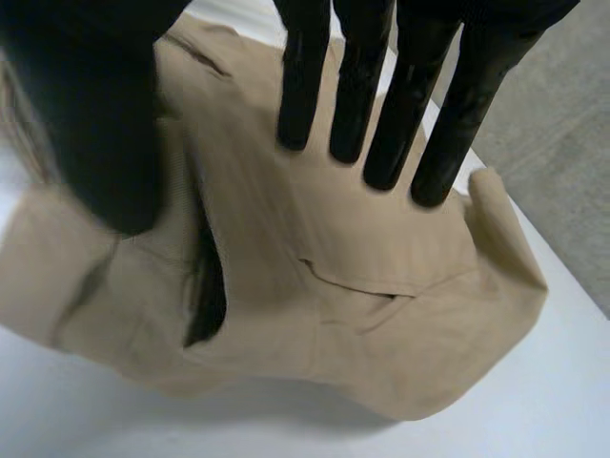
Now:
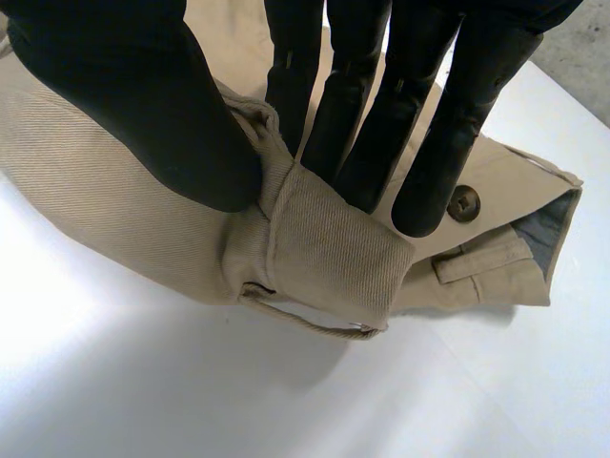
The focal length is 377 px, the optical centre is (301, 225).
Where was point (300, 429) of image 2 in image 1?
out of view
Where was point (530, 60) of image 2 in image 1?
[566, 267]
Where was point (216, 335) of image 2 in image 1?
out of view
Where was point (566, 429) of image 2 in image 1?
out of view
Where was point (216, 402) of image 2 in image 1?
out of view
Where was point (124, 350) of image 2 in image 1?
out of view
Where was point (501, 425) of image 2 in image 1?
out of view
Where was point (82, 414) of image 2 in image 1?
out of view
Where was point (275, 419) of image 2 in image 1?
out of view
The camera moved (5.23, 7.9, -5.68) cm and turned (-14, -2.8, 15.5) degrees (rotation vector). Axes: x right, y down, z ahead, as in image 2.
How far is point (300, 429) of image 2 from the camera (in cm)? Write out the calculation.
In image 1: out of view, so can't triangulate
Depth ≈ 17.8 cm
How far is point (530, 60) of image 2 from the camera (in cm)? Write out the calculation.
In image 1: (566, 267)
Lens distortion: small
With the camera's turn undone = (566, 267) rotated by (14, 2.8, -15.5) degrees = (591, 95)
Shift in x = 591 − 530 = 61 px
Pixels from centre = 591 − 301 = 290 px
Depth = (focal length × move right − pixels from centre × move ahead) ÷ shift = (377 × 5.23 − 290 × (-5.68)) ÷ 61 = (1971.71 − (-1647.2)) ÷ 61 = 3618.91 ÷ 61 = 59.3 cm
